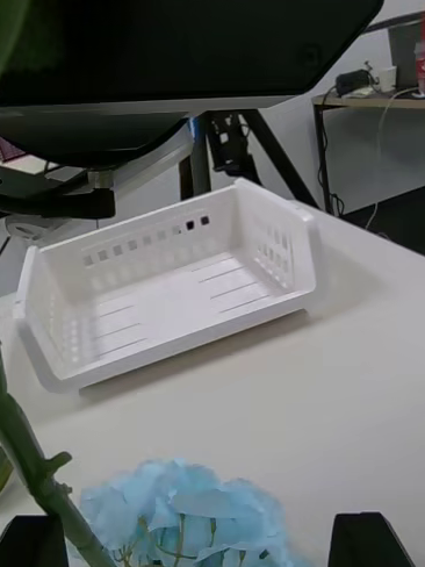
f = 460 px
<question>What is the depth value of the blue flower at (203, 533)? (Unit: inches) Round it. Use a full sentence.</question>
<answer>The blue flower at (203, 533) appears at a camera distance of 11 inches.</answer>
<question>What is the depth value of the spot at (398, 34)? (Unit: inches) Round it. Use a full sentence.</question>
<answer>The spot at (398, 34) appears at a camera distance of 75 inches.</answer>
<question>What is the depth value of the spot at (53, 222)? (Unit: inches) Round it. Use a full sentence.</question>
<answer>The spot at (53, 222) appears at a camera distance of 9 inches.</answer>
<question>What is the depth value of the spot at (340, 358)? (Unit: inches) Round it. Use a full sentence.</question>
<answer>The spot at (340, 358) appears at a camera distance of 20 inches.</answer>
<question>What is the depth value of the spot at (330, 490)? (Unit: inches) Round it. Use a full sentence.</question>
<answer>The spot at (330, 490) appears at a camera distance of 14 inches.</answer>
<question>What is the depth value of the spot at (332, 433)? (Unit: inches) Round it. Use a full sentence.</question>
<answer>The spot at (332, 433) appears at a camera distance of 16 inches.</answer>
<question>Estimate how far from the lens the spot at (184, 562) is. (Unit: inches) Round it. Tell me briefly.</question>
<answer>The camera depth at the spot at (184, 562) is 11 inches.</answer>
